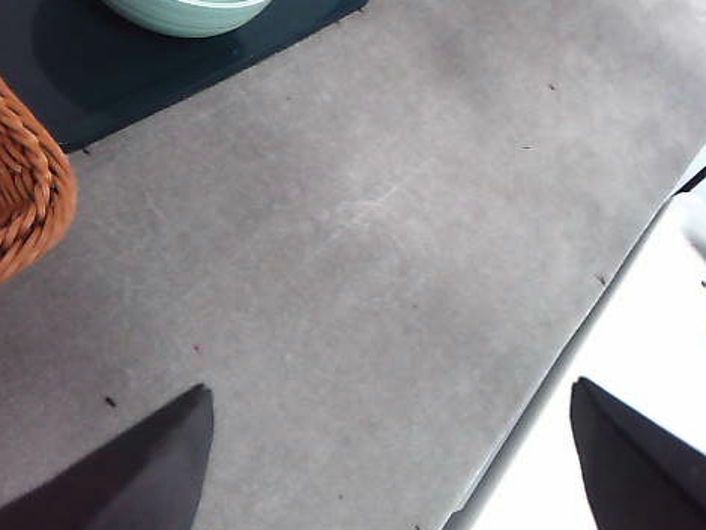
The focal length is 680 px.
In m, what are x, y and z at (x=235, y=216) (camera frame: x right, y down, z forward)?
(-0.061, -0.025, 0.360)

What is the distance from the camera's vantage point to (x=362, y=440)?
0.344 meters

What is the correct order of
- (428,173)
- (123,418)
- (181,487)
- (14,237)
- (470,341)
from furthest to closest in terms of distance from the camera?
(428,173)
(470,341)
(123,418)
(14,237)
(181,487)

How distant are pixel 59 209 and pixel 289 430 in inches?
5.68

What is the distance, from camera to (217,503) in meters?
0.304

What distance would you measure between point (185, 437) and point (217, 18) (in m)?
0.285

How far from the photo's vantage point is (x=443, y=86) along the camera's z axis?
468mm

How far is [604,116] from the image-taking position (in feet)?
1.758

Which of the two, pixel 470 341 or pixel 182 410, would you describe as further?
pixel 470 341

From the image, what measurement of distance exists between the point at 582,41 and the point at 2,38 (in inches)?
17.10

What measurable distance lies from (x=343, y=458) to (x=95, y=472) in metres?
0.254

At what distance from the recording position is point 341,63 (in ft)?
1.426

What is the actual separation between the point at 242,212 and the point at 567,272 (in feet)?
0.729

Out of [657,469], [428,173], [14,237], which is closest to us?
[657,469]

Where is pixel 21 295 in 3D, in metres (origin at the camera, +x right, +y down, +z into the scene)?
(-0.141, 0.013, 0.302)

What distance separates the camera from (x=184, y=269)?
337 mm

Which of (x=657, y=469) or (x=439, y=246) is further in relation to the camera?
(x=439, y=246)

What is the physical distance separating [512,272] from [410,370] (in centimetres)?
10.5

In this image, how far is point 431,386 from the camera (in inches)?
14.66

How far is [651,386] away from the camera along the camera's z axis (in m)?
0.443

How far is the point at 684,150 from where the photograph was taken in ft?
1.862

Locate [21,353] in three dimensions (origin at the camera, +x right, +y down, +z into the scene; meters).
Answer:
(-0.136, 0.036, 0.294)

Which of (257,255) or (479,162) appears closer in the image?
(257,255)
